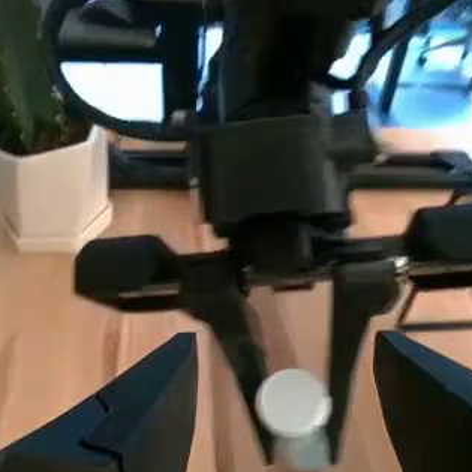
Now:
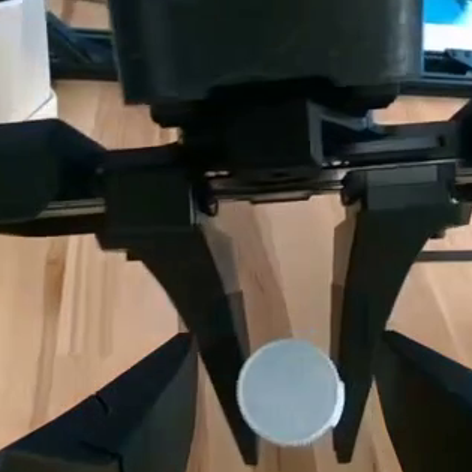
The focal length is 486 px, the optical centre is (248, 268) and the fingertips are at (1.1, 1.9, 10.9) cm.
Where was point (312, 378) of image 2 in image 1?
[310, 391]
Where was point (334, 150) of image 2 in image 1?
[320, 252]
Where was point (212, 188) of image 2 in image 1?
[246, 277]
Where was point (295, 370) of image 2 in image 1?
[298, 387]
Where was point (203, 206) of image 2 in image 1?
[241, 288]
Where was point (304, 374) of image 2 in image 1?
[304, 389]
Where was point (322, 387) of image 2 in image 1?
[317, 397]
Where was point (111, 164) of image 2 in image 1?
[184, 260]
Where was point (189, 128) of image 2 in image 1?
[233, 238]
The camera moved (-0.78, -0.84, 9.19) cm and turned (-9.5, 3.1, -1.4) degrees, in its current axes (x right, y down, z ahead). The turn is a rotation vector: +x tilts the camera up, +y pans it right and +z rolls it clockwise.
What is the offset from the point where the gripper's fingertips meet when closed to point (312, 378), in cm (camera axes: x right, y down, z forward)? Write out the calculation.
Match in image 1: (310, 391)
Lens distortion: small
Corrected for the turn = (310, 391) rotated by (9.5, -3.1, 1.4) degrees = (280, 309)
Parallax in y = 309 - 378 = -69 px
Pixels from centre = 309 - 268 = 41 px
Depth = (focal length * move down - pixels from centre * move ahead) / parallax = (486 * (-0.84) - 41 * 9.19) / (-69) = (-408.24 - 376.79) / (-69) = -785.03 / (-69) = 11.4 cm
Right of the camera = (x - centre x) * depth / focal length = (312 - 248) * 11.4 / 486 = 1.5 cm
Down from the camera = (y - centre y) * depth / focal length = (378 - 268) * 11.4 / 486 = 2.6 cm
Offset = (right, down, depth) - fingertips = (1.5, 2.6, 11.4) - (1.1, 1.9, 10.9) = (0.4, 0.7, 0.5) cm
Is that point where the fingertips would close? yes
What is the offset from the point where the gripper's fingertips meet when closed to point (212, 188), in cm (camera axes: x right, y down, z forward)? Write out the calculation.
Match in image 1: (246, 277)
Lens distortion: too large to triangulate
Depth ≈ 13.5 cm
Right of the camera = (x - centre x) * depth / focal length = (212 - 248) * 13.5 / 486 = -1.0 cm
Down from the camera = (y - centre y) * depth / focal length = (188 - 268) * 13.5 / 486 = -2.2 cm
Offset = (right, down, depth) - fingertips = (-1.0, -2.2, 13.5) - (1.1, 1.9, 10.9) = (-2.1, -4.1, 2.6) cm
Is that point where the fingertips would close? no
